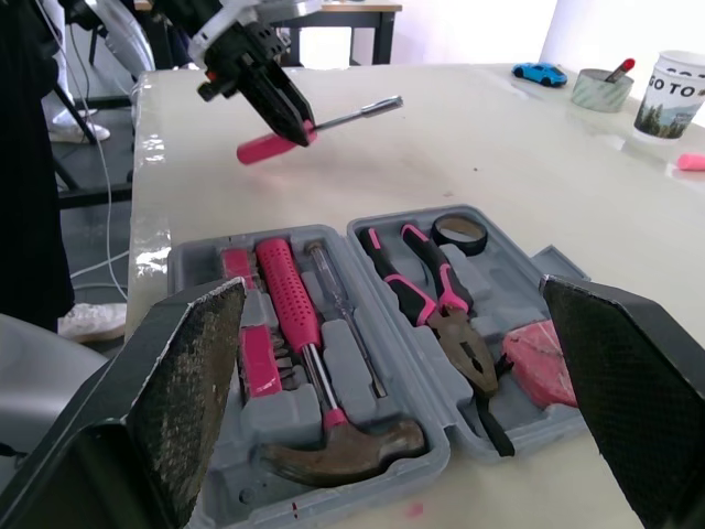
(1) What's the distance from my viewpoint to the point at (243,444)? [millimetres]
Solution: 207 millimetres
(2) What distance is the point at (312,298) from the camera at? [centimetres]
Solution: 28.5 centimetres
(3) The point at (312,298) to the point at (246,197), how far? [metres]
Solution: 0.150 metres
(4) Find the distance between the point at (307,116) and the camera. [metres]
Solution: 0.387 metres
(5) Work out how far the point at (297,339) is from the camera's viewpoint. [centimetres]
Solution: 25.1 centimetres
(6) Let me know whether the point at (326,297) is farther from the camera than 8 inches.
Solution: Yes
